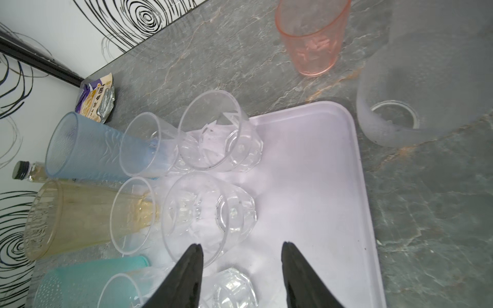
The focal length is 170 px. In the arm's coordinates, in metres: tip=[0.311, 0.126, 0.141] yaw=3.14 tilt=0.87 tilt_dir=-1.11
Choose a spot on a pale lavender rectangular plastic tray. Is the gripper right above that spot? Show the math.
Pale lavender rectangular plastic tray: pixel (305, 183)
Going straight down, the gripper lands at: (293, 229)
Error right in the picture ≈ 0.019 m
Error up in the picture ≈ 0.050 m
Picture right, in the arm's axes = (cos(yaw), sin(yaw)) = (cos(3.14), sin(3.14)) = (-1.000, 0.002)
Picture up, in the arm's axes = (-sin(yaw), cos(yaw)) = (-0.002, -1.000)
Move = error right × picture right + error up × picture up = 0.019 × (-1.000, 0.002) + 0.050 × (-0.002, -1.000) = (-0.019, -0.050) m
Goal = tip + move = (0.311, 0.126) + (-0.019, -0.050) = (0.292, 0.076) m
Distance to move = √((-0.019)² + (-0.050)²) = 0.053 m
Lined up (within 0.02 m)? 0.053 ≥ 0.02, so no
